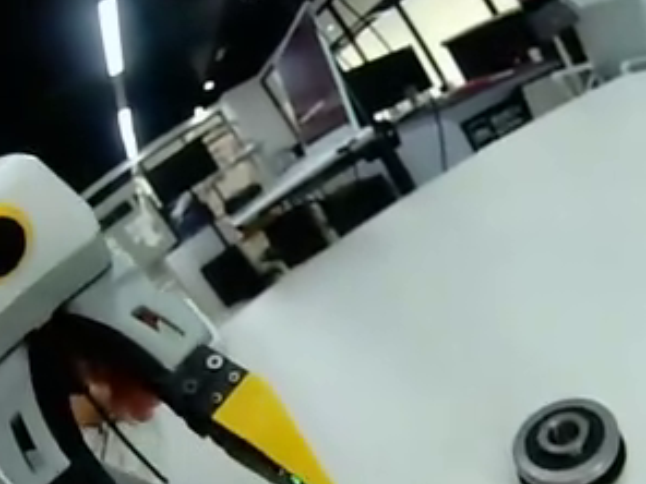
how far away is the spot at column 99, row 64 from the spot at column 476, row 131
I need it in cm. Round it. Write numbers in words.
two hundred ninety-one centimetres

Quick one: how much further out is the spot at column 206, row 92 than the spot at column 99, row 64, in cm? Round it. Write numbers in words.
one hundred forty-five centimetres

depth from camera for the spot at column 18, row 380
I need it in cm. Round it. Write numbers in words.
fourteen centimetres

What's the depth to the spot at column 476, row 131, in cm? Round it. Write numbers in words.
one hundred ninety-nine centimetres

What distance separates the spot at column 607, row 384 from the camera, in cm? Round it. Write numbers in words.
seventeen centimetres

